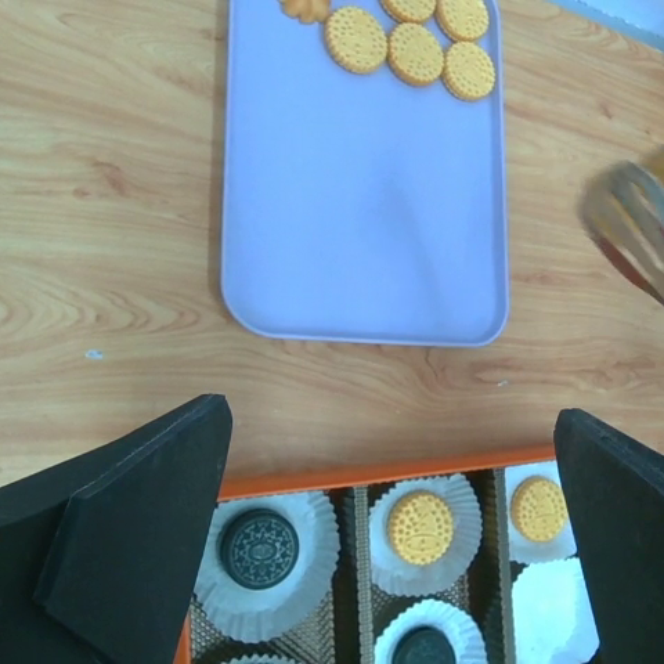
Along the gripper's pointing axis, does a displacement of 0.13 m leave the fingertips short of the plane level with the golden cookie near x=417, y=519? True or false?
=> False.
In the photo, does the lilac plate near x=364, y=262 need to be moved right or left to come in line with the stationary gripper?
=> Right.
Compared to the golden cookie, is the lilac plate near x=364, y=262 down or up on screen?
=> Up.
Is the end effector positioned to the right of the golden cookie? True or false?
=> False.
